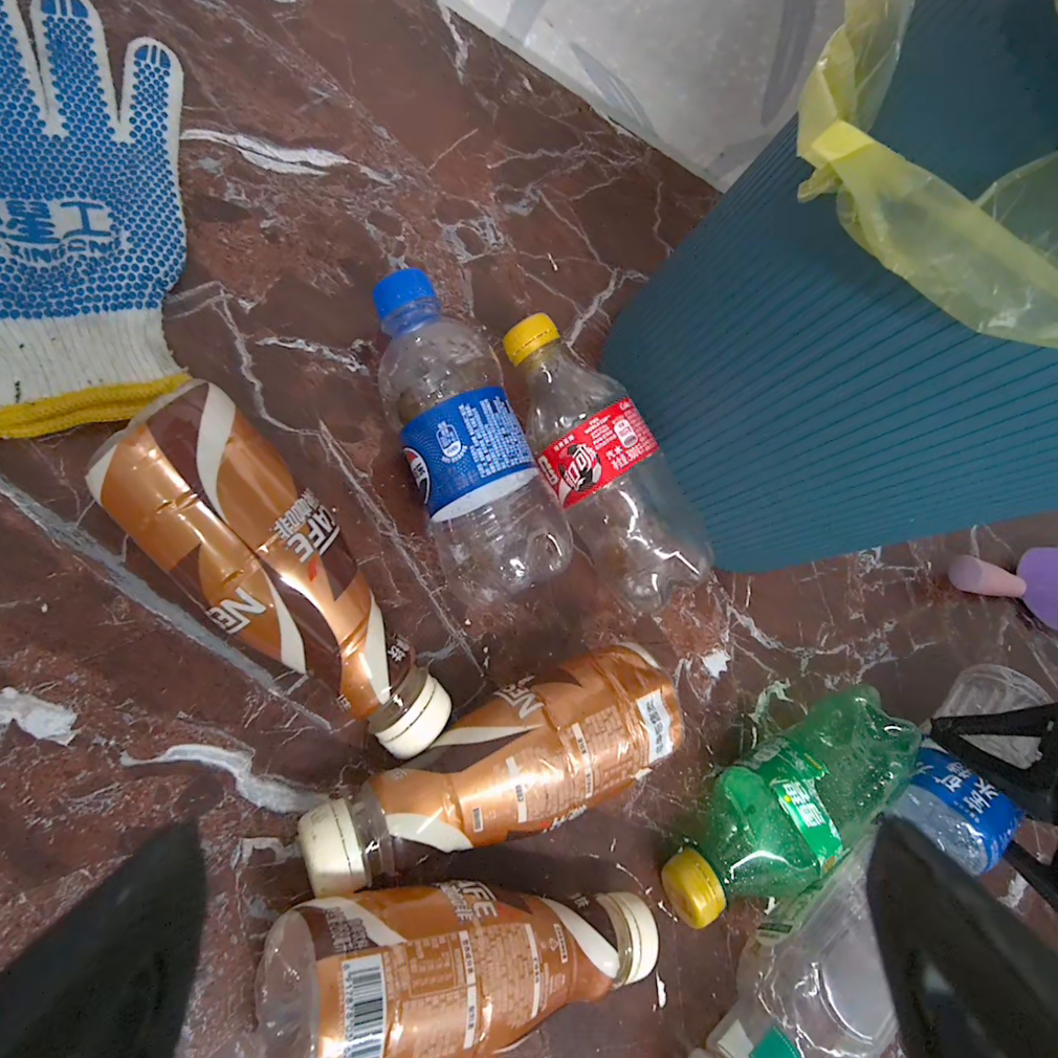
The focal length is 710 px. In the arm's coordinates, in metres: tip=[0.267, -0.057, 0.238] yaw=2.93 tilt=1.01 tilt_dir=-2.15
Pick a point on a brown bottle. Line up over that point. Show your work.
Brown bottle: pixel (194, 483)
Going straight down, the gripper lands at: (233, 841)
Gap right in the picture ≈ -0.042 m
Gap up in the picture ≈ 0.108 m
Picture right, in the arm's axes = (cos(yaw), sin(yaw)) = (cos(2.93), sin(2.93)) = (-0.978, 0.210)
Picture up, in the arm's axes = (-sin(yaw), cos(yaw)) = (-0.210, -0.978)
Move = gap right × picture right + gap up × picture up = -0.042 × (-0.978, 0.210) + 0.108 × (-0.210, -0.978) = (0.018, -0.114) m
New position = tip + move = (0.267, -0.057) + (0.018, -0.114) = (0.285, -0.171) m
Length of the move = √(0.018² + (-0.114)²) = 0.115 m
Lined up already (within 0.02 m)? 0.115 ≥ 0.02, so no
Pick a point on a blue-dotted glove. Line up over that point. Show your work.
Blue-dotted glove: pixel (26, 257)
Going straight down, the gripper lands at: (233, 841)
Gap right in the picture ≈ -0.120 m
Gap up in the picture ≈ 0.211 m
Picture right, in the arm's axes = (cos(yaw), sin(yaw)) = (cos(2.93), sin(2.93)) = (-0.978, 0.210)
Picture up, in the arm's axes = (-sin(yaw), cos(yaw)) = (-0.210, -0.978)
Move = gap right × picture right + gap up × picture up = -0.120 × (-0.978, 0.210) + 0.211 × (-0.210, -0.978) = (0.073, -0.232) m
New position = tip + move = (0.267, -0.057) + (0.073, -0.232) = (0.340, -0.289) m
Length of the move = √(0.073² + (-0.232)²) = 0.243 m
Lined up already (within 0.02 m)? 0.243 ≥ 0.02, so no
